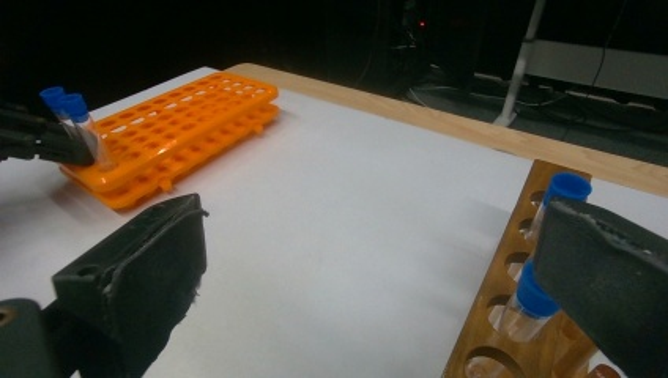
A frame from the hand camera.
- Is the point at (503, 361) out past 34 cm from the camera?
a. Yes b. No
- b. No
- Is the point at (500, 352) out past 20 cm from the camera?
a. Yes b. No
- b. No
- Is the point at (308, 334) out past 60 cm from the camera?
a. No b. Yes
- a. No
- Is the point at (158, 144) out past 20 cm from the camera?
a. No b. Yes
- b. Yes
